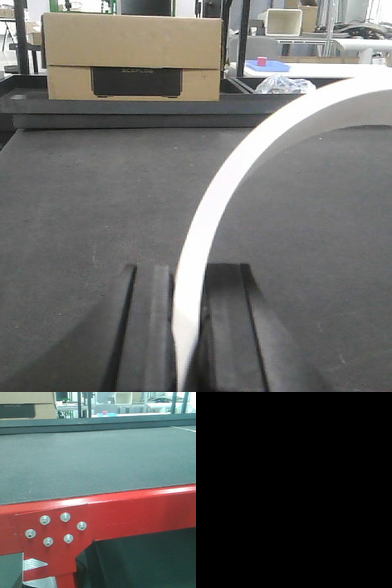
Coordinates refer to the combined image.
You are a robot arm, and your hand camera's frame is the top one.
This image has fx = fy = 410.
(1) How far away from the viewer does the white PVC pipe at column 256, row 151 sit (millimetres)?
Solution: about 123mm
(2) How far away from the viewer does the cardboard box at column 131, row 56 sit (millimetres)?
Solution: about 1057mm
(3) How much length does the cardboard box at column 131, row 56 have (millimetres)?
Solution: about 444mm
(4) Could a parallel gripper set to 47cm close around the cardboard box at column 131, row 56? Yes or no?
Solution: yes
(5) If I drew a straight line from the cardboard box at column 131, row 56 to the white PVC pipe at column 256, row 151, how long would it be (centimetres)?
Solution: about 99.0cm
